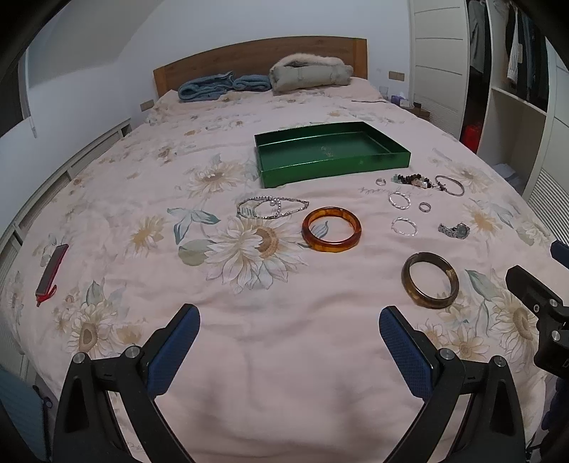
Operator: Camera distance of the spot at (x=125, y=377)? Answer in centimetres. Return JSON.
Robot: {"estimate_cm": 4.8}
Operator: The spot at (x=185, y=406) or the spot at (x=403, y=179): which one is farther away from the camera? Return JSON.
Robot: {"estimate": "spot at (x=403, y=179)"}
Operator: From the camera, how far is the spot at (x=164, y=395)? Answer in centimetres. Return JSON.
Robot: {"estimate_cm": 14.3}
Operator: depth from camera for the spot at (x=175, y=328)
Answer in centimetres. Return JSON.
Robot: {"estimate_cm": 8.1}
Operator: the camera and the spot at (x=346, y=194) less than 10 cm apart? Return JSON.
Robot: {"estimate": false}
Operator: Please compute the straight-line distance between the spot at (x=185, y=406) and the spot at (x=175, y=328). Answer in centimetres. Return JSON.
Robot: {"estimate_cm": 13.0}
Operator: Estimate the camera's range to the spot at (x=302, y=208). Answer in centimetres. Return JSON.
Robot: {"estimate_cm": 31.2}
Operator: How far does the spot at (x=346, y=194) sit from the spot at (x=125, y=377)? Answer in centimetres. Return JSON.
Robot: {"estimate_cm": 33.7}
